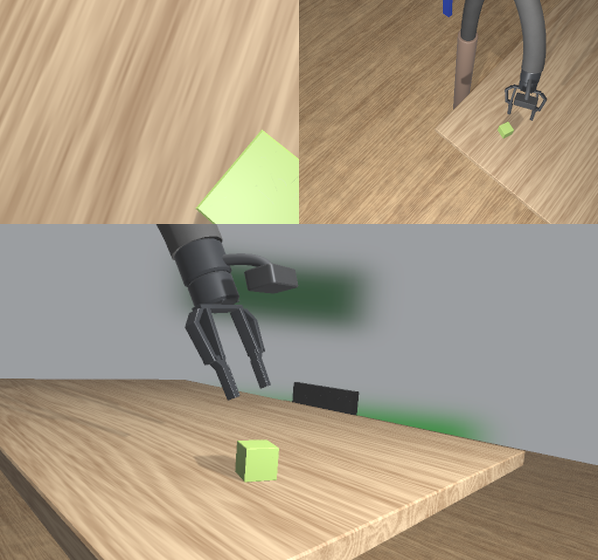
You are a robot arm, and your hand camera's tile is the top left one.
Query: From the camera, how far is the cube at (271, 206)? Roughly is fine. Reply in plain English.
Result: Looks like 0.18m.
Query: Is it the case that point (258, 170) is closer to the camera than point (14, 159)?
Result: Yep
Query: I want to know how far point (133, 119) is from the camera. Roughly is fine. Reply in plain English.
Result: Estimated at 0.23m.
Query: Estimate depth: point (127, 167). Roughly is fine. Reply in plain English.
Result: 0.23m.
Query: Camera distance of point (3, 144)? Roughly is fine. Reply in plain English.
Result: Maybe 0.24m.
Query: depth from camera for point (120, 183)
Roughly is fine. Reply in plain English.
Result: Maybe 0.23m.
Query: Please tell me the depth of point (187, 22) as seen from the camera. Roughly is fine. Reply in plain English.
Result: Roughly 0.24m.
